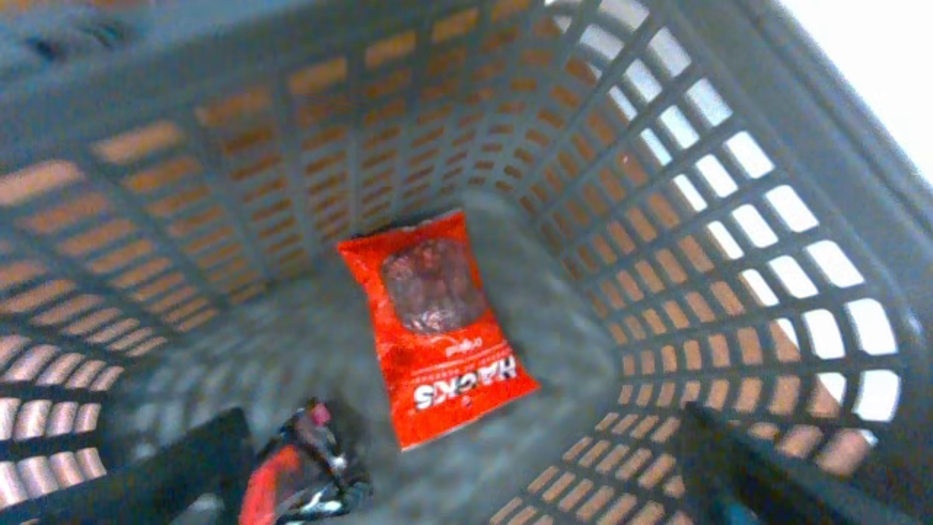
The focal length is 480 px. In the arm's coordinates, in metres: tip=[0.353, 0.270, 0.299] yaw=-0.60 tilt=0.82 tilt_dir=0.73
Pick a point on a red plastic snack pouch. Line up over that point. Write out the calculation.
Red plastic snack pouch: at (455, 376)
Going straight down, the gripper lands at: (370, 429)
Gap right in the picture ≈ 0.060 m
Gap up in the picture ≈ 0.038 m
Picture right, in the arm's axes = (cos(yaw), sin(yaw)) = (cos(-0.60), sin(-0.60)) = (0.825, -0.565)
Picture up, in the arm's axes = (-sin(yaw), cos(yaw)) = (0.565, 0.825)
Move = gap right × picture right + gap up × picture up = 0.060 × (0.825, -0.565) + 0.038 × (0.565, 0.825) = (0.071, -0.003) m
New position = tip + move = (0.353, 0.270) + (0.071, -0.003) = (0.424, 0.267) m
Length of the move = √(0.071² + (-0.003)²) = 0.071 m
Lined up before moving (within 0.02 m)? 0.071 ≥ 0.02, so no
